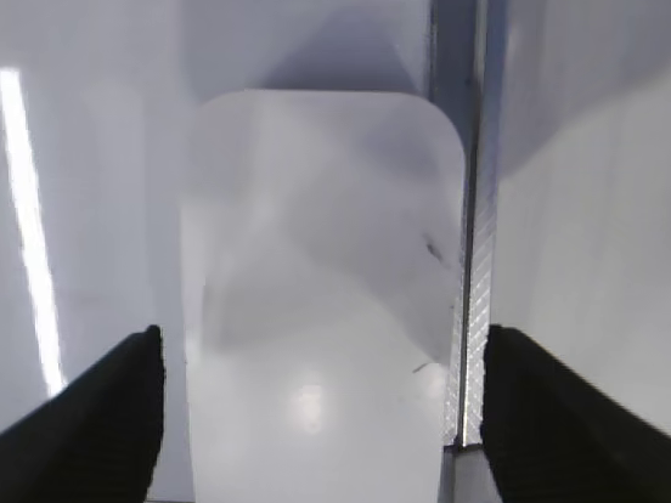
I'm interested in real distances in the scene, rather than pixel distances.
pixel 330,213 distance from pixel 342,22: 5.0 cm.
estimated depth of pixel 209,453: 14.9 cm.
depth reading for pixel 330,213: 12.8 cm.
